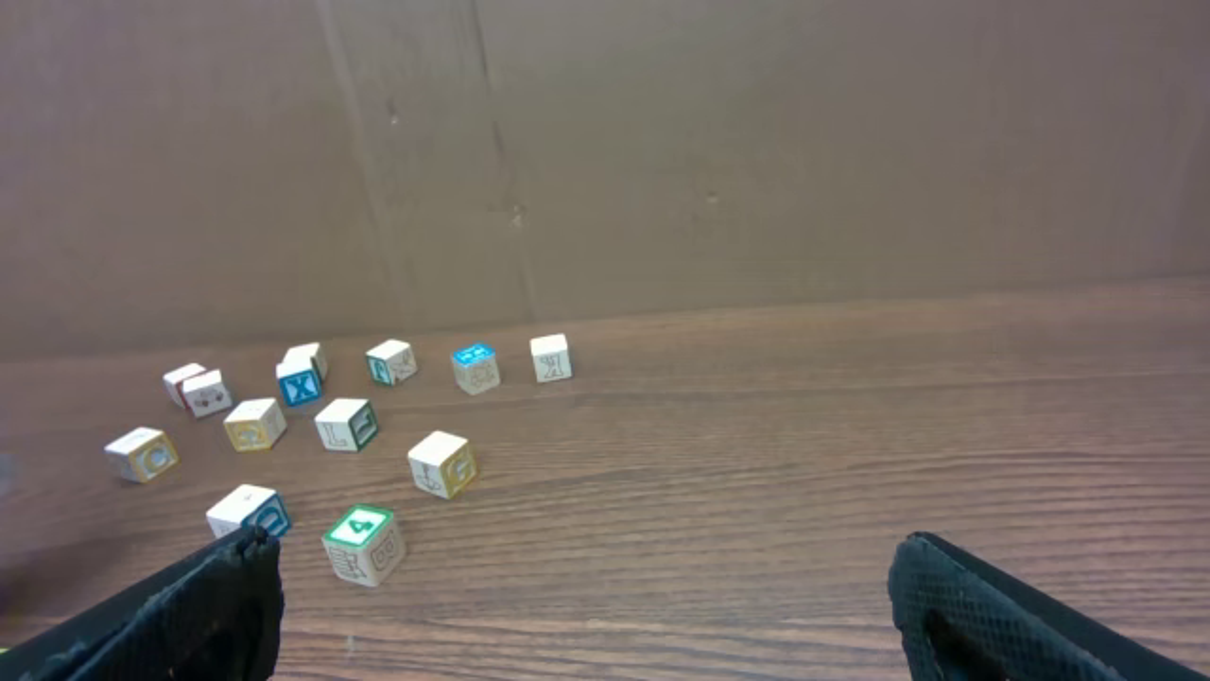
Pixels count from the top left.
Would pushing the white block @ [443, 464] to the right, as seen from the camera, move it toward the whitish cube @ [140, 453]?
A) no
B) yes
A
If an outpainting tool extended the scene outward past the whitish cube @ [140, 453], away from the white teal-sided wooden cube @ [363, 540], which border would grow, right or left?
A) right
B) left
B
